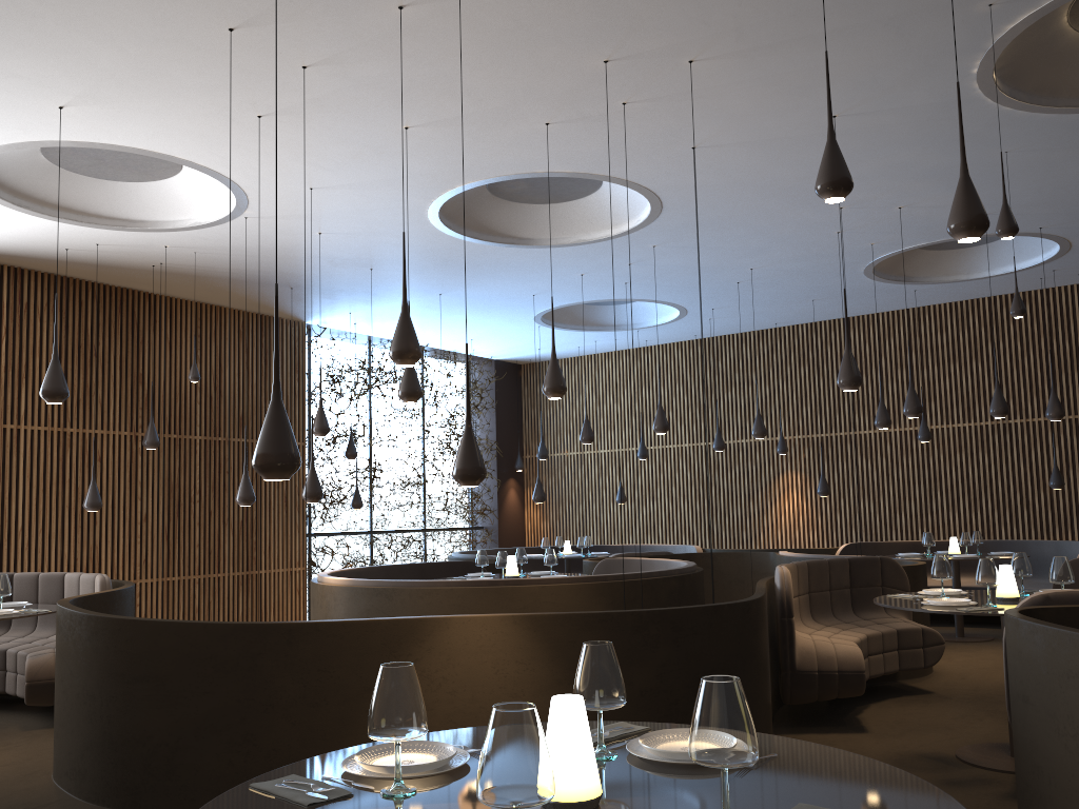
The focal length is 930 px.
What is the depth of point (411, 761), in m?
2.41
